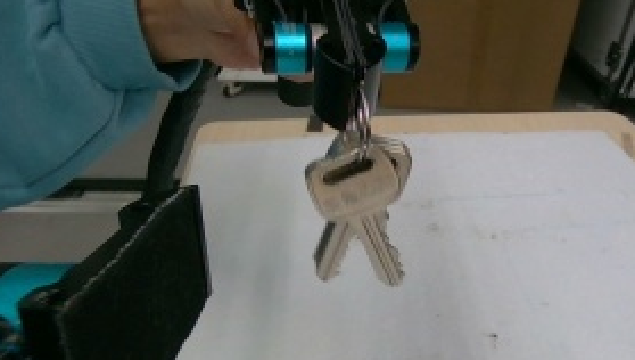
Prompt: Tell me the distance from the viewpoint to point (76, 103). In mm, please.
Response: 305

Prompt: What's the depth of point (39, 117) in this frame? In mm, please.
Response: 305

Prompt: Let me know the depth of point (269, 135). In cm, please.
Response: 60.7

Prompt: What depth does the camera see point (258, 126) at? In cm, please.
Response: 62.6

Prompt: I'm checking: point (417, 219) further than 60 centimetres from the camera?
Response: no

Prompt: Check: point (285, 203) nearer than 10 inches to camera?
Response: no

